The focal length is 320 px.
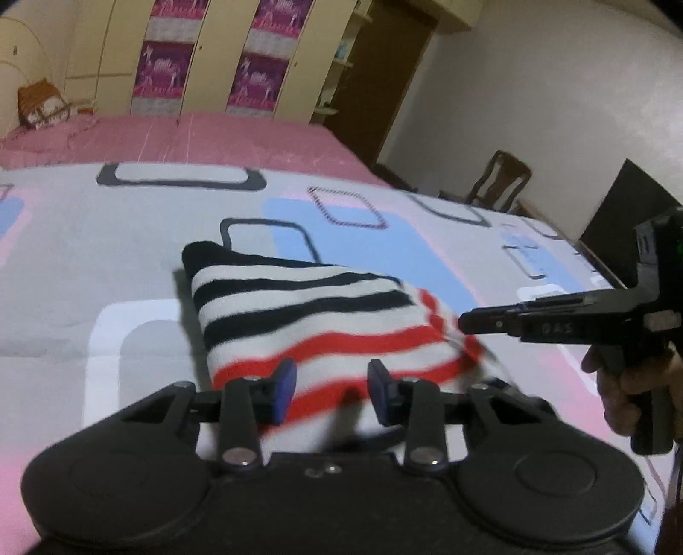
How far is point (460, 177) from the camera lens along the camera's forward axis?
8.663 ft

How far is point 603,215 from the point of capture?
4.670 ft

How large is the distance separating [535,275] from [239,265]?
591 mm

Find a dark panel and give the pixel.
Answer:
(618, 213)

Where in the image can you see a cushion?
(41, 104)

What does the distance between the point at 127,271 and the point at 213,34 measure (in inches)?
90.64

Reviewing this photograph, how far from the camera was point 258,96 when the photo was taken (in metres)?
2.04

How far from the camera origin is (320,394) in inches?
5.89

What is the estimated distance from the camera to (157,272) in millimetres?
231

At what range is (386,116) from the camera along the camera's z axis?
307.3cm

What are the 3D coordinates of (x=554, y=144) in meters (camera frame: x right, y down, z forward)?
(1.667, -1.123, 1.815)

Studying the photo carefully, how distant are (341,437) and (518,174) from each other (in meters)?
2.64

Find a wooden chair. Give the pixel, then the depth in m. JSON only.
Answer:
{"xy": [499, 179], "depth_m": 2.253}

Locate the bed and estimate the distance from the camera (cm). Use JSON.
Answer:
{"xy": [127, 238], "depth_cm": 24.8}

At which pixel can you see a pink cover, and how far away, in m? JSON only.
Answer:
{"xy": [192, 136], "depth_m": 1.167}

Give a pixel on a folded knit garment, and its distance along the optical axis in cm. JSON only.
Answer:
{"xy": [316, 311], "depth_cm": 19.9}

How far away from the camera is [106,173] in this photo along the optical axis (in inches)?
12.70

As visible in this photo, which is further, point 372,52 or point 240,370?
point 372,52

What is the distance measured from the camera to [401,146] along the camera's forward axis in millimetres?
3243

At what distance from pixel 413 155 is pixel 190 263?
11.008 ft

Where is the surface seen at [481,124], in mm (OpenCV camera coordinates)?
(1304, -1502, 2362)

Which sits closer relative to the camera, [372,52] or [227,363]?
[227,363]
